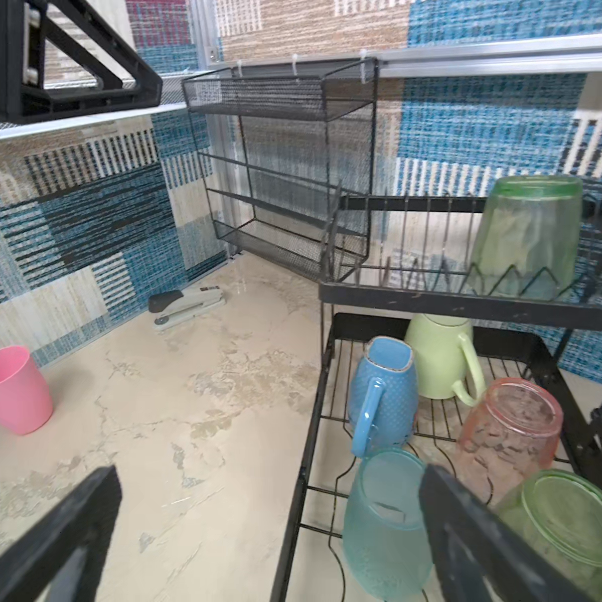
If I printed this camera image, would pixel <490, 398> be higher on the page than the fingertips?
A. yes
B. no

A. yes

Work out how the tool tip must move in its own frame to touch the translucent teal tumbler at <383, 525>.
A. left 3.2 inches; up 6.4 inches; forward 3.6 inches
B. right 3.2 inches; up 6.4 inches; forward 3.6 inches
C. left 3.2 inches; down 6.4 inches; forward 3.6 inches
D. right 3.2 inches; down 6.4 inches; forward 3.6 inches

D. right 3.2 inches; down 6.4 inches; forward 3.6 inches

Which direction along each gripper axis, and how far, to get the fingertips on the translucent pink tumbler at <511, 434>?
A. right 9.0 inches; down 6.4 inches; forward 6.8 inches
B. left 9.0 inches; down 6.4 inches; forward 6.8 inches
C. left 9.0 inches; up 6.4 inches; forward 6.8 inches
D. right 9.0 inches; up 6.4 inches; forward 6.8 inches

A. right 9.0 inches; down 6.4 inches; forward 6.8 inches

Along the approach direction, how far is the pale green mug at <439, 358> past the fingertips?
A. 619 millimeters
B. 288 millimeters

B. 288 millimeters

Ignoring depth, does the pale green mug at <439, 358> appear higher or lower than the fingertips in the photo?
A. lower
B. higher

B. higher

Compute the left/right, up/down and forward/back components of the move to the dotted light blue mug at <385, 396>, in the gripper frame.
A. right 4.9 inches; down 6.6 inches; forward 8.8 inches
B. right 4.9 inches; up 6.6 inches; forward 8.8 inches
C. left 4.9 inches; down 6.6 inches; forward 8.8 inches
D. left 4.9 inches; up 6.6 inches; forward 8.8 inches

A. right 4.9 inches; down 6.6 inches; forward 8.8 inches

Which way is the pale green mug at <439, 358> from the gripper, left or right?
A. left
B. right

B. right

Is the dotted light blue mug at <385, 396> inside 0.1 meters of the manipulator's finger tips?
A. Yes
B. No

B. No

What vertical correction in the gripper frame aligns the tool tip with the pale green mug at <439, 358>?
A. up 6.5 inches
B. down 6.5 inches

B. down 6.5 inches

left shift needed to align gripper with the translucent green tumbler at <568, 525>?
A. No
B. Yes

A. No

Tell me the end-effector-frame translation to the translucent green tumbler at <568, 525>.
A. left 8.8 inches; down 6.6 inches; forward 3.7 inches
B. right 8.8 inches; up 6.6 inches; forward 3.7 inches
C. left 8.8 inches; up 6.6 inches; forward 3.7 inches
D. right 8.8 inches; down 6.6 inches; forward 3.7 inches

D. right 8.8 inches; down 6.6 inches; forward 3.7 inches

